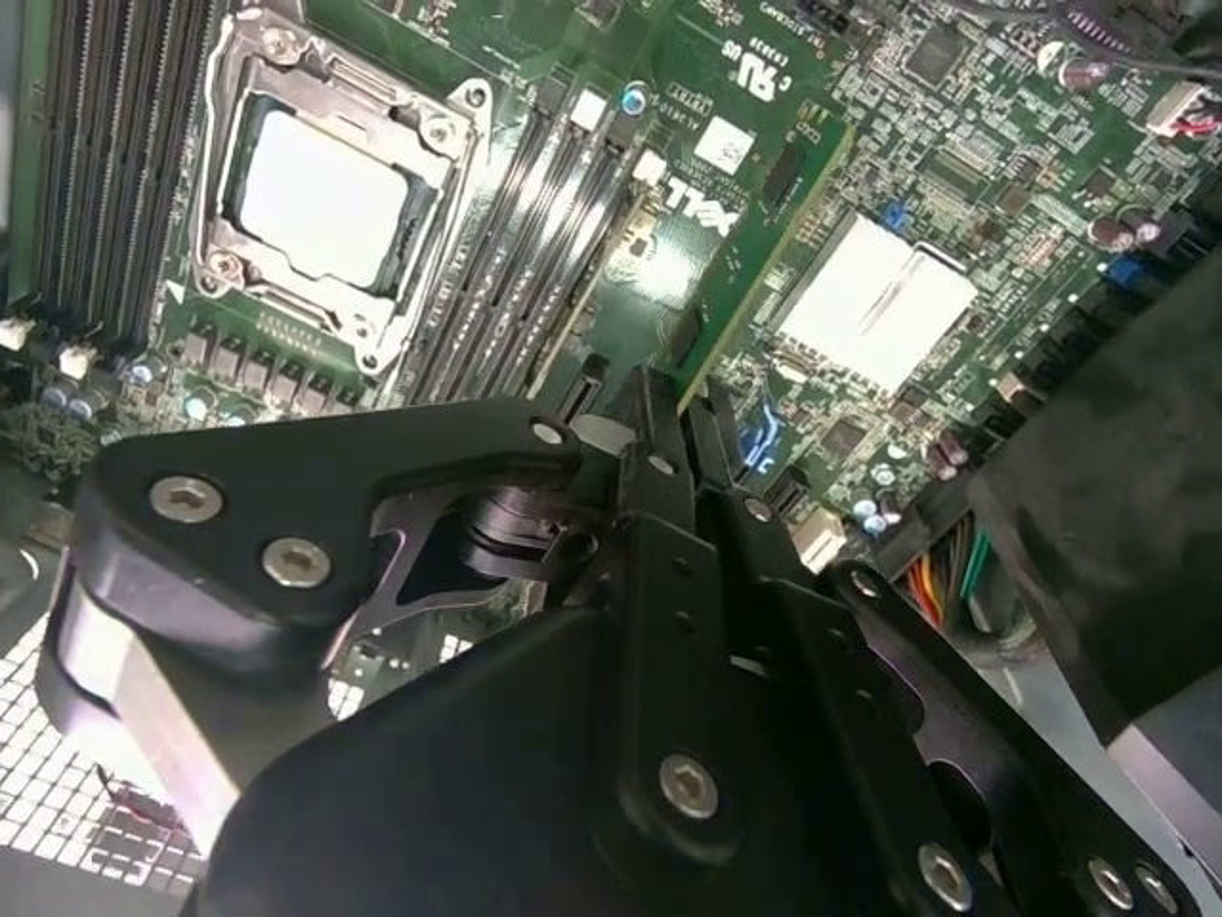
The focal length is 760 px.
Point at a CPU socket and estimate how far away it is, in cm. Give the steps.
Position in the image: (340, 172)
Edges: (202, 153), (456, 237)
Size in pixels = √((456 - 202)² + (237 - 153)²) = 268 px
Actual size ≈ 7.7 cm
Distance from the camera = focal length · actual size / size in pixels = 760 · 7.7 / 268 = 21.8 cm
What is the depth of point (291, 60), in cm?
20.2
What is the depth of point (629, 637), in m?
0.08
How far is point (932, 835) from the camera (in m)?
0.07
